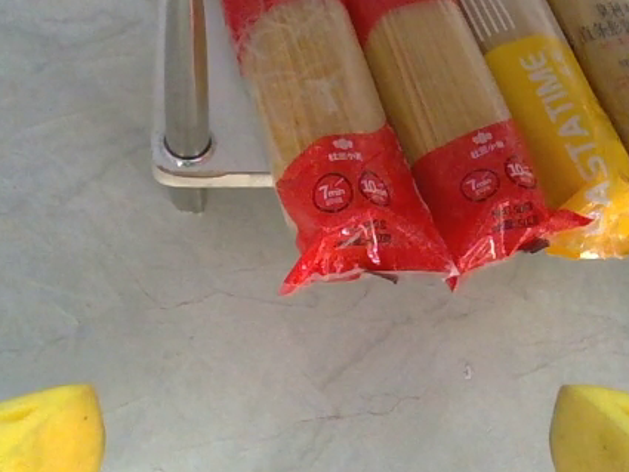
pixel (99,244) or pixel (475,221) farther away = Pixel (99,244).
pixel (389,309) or pixel (336,216) farther away = Pixel (389,309).
pixel (209,234) depth value = 37.8 cm.
pixel (431,299) range from camera = 38.6 cm.
measured depth of pixel (398,446) = 34.2 cm.
